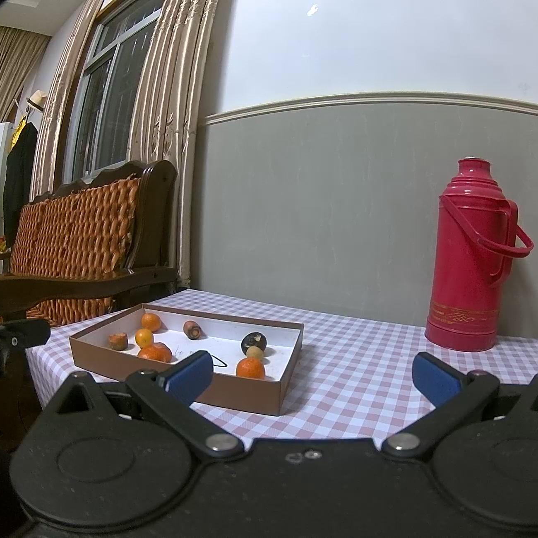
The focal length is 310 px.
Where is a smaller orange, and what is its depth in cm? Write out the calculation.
Position in the image: (248, 366)
Opposite edges: (236, 366), (264, 369)
Size in pixels = √((264 − 236)² + (369 − 366)²) = 28 px
Real size ≈ 3.6 cm
Depth = focal length × real size / size in pixels = 310 × 3.6 / 28 = 39.9 cm
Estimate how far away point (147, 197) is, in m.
0.785
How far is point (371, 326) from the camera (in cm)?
65.4
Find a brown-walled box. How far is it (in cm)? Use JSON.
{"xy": [223, 333], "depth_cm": 52.8}
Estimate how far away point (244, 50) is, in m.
0.809
